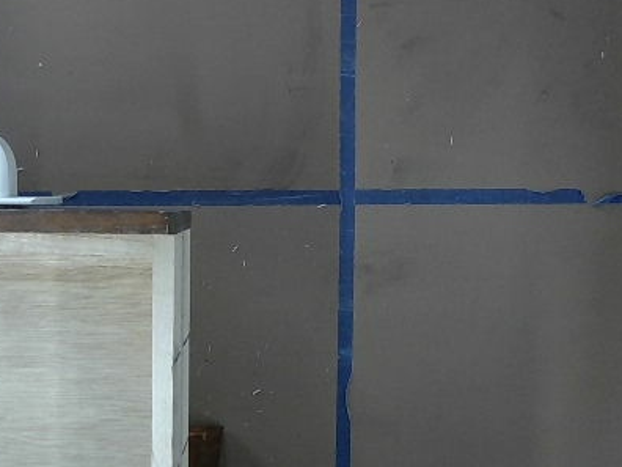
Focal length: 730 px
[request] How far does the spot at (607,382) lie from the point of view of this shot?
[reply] Maybe 502 mm.
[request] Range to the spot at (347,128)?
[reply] The depth is 466 mm.
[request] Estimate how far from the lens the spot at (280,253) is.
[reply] Estimated at 476 mm.
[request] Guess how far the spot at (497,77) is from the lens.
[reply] That's 466 mm.
